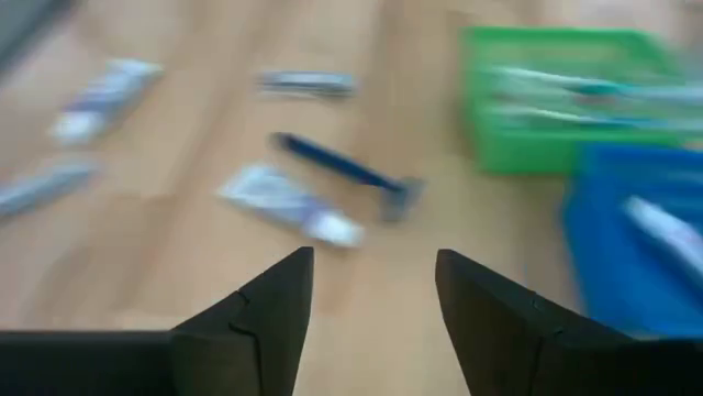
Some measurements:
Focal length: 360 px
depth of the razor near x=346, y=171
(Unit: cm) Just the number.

25.5

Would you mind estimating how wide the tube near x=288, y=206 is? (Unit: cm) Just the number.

2.8

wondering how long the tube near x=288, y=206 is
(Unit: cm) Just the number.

10.4

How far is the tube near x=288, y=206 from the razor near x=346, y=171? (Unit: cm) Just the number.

5.0

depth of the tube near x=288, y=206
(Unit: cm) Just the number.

23.5

